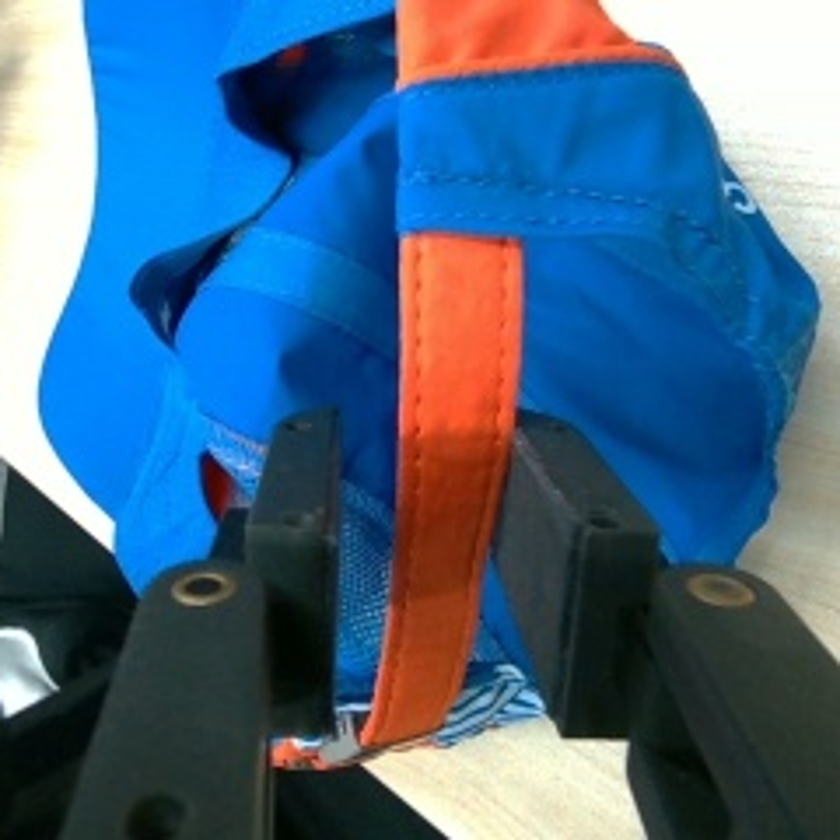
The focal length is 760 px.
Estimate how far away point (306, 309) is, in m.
0.148
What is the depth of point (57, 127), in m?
0.323
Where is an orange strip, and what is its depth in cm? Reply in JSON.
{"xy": [460, 369], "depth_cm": 8.9}
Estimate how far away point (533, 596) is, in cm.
8.1
